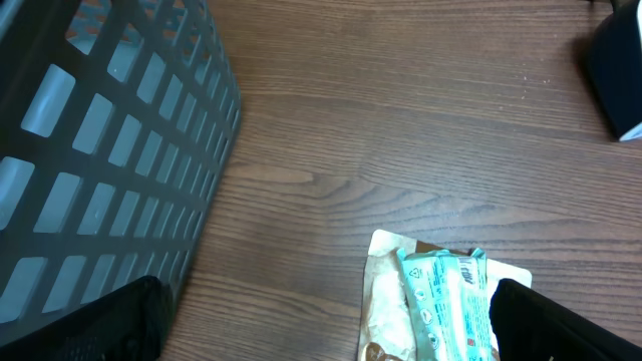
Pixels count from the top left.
### What depth does the camera see the spot at pixel (569, 214) at, in cm?
32.2 cm

### Is the spot at pixel (277, 329) less than 20 cm away from where the picture was taken? (yes/no)
no

### Which one is closer up, the spot at pixel (73, 281) or the spot at pixel (435, 248)?
the spot at pixel (73, 281)

### The spot at pixel (276, 244) — depth, in cm?
33.7 cm

